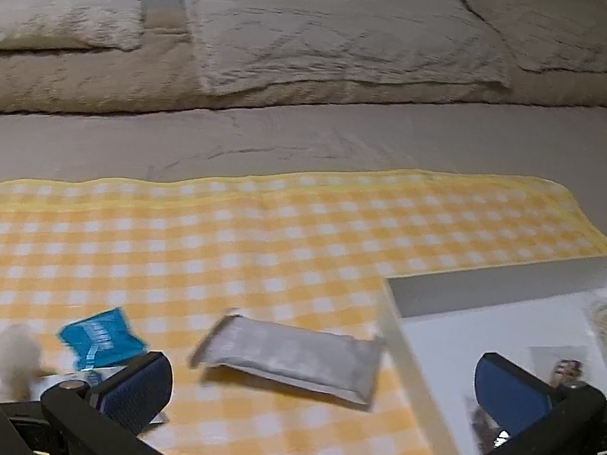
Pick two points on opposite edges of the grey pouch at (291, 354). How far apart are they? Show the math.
True size ≈ 14.0 cm
Edge pixels: (206, 336), (375, 373)
Apparent size = √((375 − 206)² + (373 − 336)²) = 173 px
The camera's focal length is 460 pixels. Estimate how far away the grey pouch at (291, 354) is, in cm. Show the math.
Distance = focal length × true size ÷ apparent size = 460 × 14.0 ÷ 173 = 37.2 cm
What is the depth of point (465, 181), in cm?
65.3
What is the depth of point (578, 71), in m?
1.017
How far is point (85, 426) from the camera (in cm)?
7.4
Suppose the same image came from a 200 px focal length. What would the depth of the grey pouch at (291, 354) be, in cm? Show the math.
Distance = focal length × true size ÷ apparent size = 200 × 14.0 ÷ 173 = 16.2 cm
